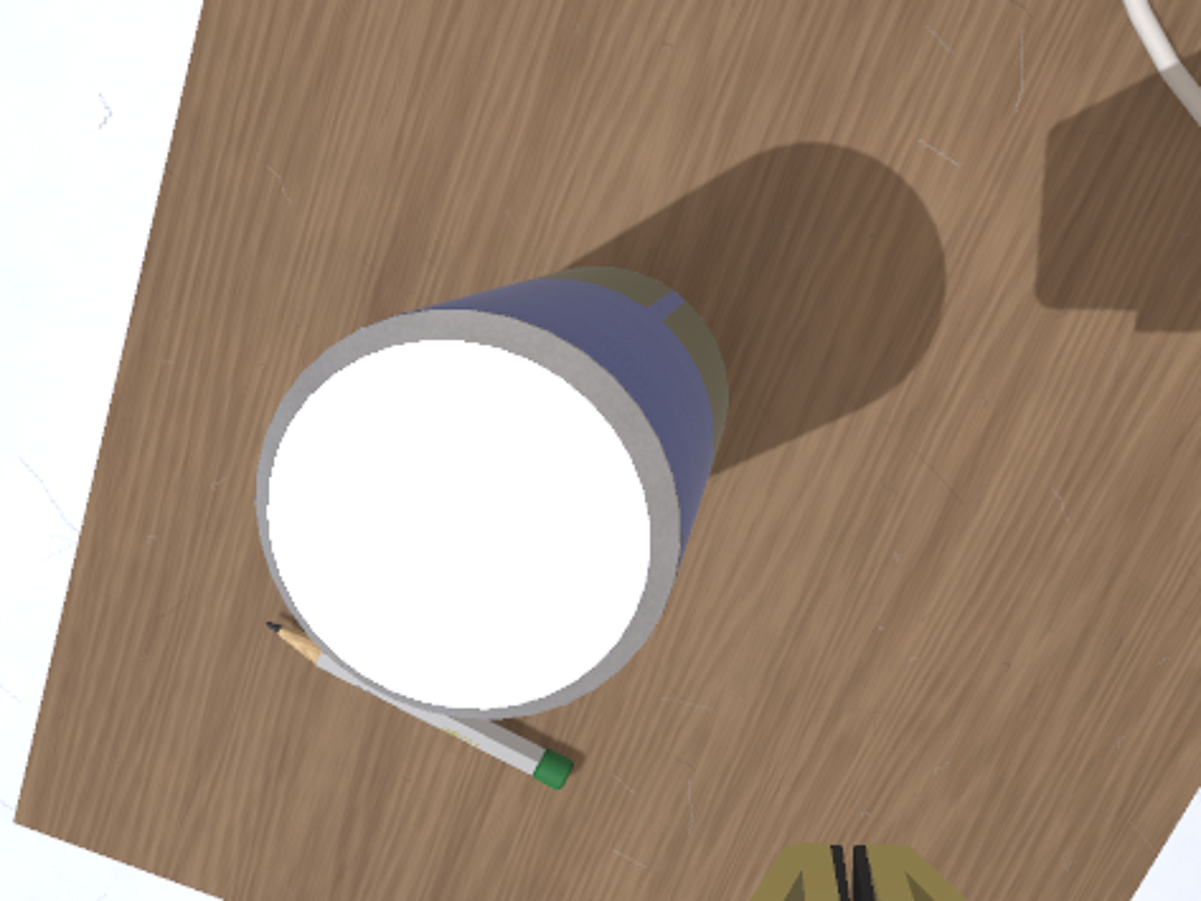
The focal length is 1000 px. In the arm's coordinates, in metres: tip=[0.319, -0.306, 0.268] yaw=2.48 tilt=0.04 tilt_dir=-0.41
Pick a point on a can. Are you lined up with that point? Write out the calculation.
Can: pixel (496, 488)
Going straight down, the gripper lands at: (814, 462)
Offset right in the image ~ -0.049 m
Offset up in the image ~ 0.026 m (measured parallel to the ground, though from here the point appears below the landing spot)
Image right, in the arm's axes = (cos(yaw), sin(yaw)) = (cos(2.48), sin(2.48)) = (-0.789, 0.614)
Image up, in the arm's axes = (-sin(yaw), cos(yaw)) = (-0.614, -0.789)
Move = offset right * image right + offset up * image up = -0.049 * (-0.789, 0.614) + 0.026 * (-0.614, -0.789) = (0.023, -0.051) m
Goal = tip + move = (0.319, -0.306) + (0.023, -0.051) = (0.342, -0.357) m
Length of the move = sqrt(0.023**2 + (-0.051)**2) = 0.056 m
Lined up (within 0.02 m)? 0.056 >= 0.02, so no
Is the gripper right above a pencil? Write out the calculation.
Pencil: pixel (471, 732)
Going straight down, the gripper lands at: (814, 462)
Offset right in the image ~ -0.096 m
Offset up in the image ~ -0.080 m
Image right, in the arm's axes = (cos(yaw), sin(yaw)) = (cos(2.48), sin(2.48)) = (-0.789, 0.614)
Image up, in the arm's axes = (-sin(yaw), cos(yaw)) = (-0.614, -0.789)
Move = offset right * image right + offset up * image up = -0.096 * (-0.789, 0.614) + (-0.080) * (-0.614, -0.789) = (0.125, 0.004) m
Goal = tip + move = (0.319, -0.306) + (0.125, 0.004) = (0.444, -0.302) m
Length of the move = sqrt(0.125**2 + 0.004**2) = 0.125 m
Lined up (within 0.02 m)? 0.125 >= 0.02, so no
